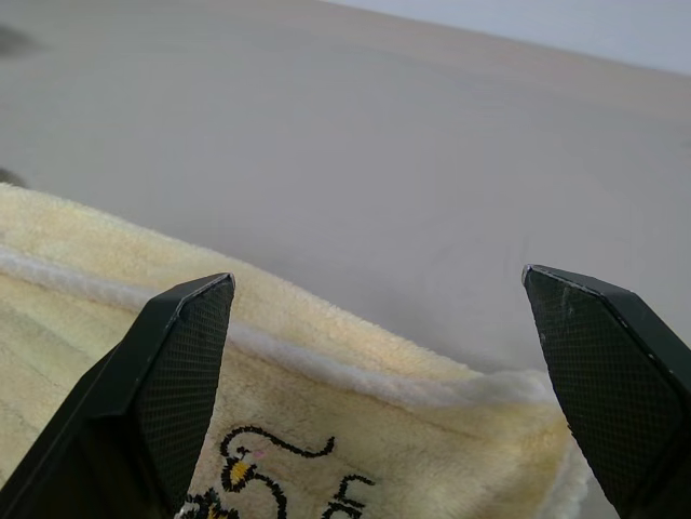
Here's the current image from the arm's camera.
- What's the camera's distance to the surface at <360, 278> (millimetres)? A rough figure will do.
= 178
- How far would I have to move to get from the surface at <32, 199> to the surface at <71, 357> in a straight line (millimetres)? A rough figure will do.
= 102
- Would you say the surface at <71, 357> or the surface at <591, 347> is farther from the camera?
= surface at <71, 357>
